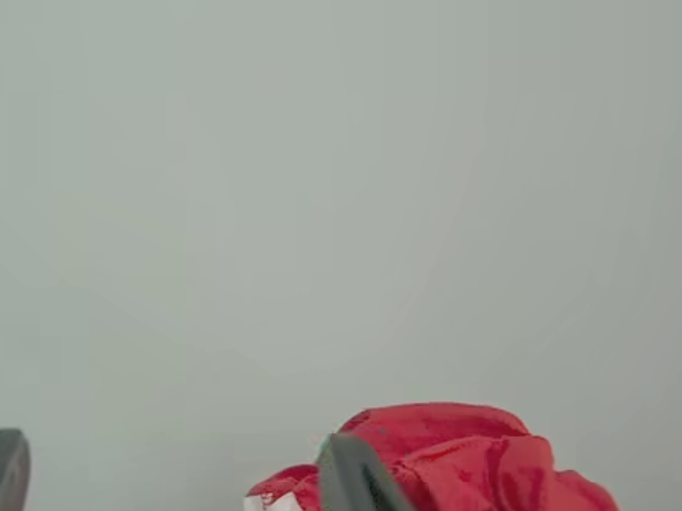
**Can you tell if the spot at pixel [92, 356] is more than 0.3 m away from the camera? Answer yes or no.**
Yes

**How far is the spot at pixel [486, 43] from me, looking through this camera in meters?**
0.608 m

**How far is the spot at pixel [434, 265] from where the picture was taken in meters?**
0.627 m

